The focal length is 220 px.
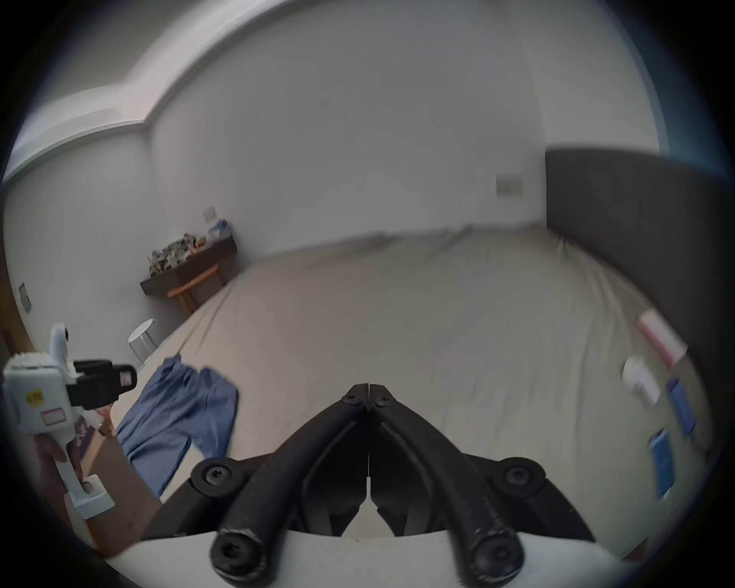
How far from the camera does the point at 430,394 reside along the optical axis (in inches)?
14.21

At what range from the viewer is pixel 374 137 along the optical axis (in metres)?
1.033

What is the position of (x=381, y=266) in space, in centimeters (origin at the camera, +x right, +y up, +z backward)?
(5.9, 11.5, -89.2)

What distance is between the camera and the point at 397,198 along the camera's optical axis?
121.1 centimetres

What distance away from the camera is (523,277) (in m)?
0.601

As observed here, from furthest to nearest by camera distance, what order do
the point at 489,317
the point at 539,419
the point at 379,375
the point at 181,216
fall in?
the point at 181,216 > the point at 489,317 > the point at 379,375 > the point at 539,419

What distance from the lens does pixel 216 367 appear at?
529 millimetres

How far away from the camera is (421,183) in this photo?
1124 mm

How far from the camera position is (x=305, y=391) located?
0.422 m

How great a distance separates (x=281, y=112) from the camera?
3.338 feet

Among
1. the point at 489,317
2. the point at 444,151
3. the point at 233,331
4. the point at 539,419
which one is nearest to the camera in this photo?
the point at 539,419

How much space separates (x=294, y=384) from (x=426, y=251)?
0.769 meters

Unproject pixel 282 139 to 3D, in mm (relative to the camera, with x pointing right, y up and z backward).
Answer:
(-561, 1022, -1125)

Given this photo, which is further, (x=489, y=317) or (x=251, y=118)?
(x=251, y=118)

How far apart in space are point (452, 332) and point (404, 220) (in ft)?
3.149

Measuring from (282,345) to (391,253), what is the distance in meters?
0.641

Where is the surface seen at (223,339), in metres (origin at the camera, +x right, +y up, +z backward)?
(-0.510, -0.160, -0.652)

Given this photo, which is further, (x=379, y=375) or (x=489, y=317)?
(x=489, y=317)

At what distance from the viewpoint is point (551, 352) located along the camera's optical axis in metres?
0.346

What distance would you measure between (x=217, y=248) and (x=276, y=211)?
518 millimetres

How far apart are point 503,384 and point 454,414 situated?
112 millimetres

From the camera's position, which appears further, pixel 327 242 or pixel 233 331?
pixel 327 242

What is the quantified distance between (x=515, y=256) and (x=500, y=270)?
0.528 ft
